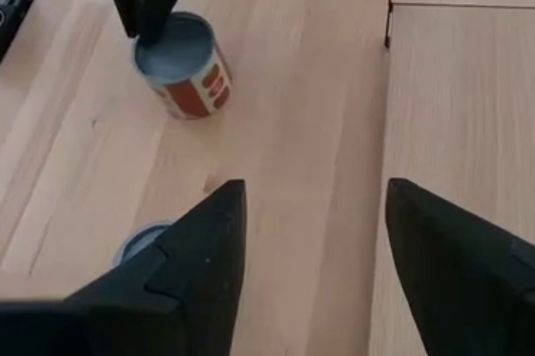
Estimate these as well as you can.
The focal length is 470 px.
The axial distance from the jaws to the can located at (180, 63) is 22.0 centimetres.
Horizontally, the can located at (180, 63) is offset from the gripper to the left.
